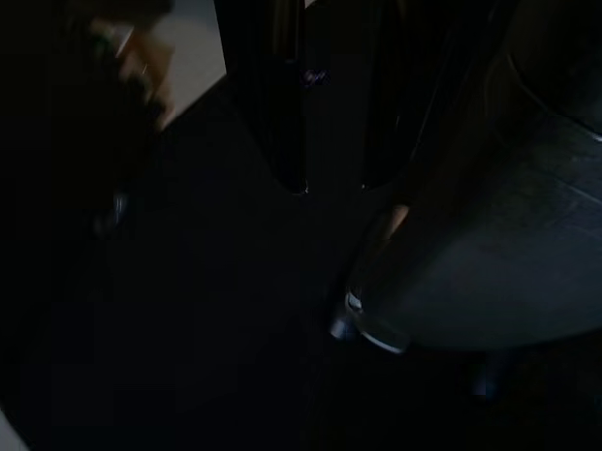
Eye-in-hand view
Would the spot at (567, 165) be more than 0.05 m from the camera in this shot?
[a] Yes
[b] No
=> a
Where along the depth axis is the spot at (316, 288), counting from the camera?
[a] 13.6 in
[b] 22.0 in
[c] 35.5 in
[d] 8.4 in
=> b
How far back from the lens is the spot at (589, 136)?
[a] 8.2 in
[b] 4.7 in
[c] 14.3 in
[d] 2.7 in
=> d
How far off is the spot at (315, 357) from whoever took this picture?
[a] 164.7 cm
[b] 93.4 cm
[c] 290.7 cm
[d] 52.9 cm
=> d
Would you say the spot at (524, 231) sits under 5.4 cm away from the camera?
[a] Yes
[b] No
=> b
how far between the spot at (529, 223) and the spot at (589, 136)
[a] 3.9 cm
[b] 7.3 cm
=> b
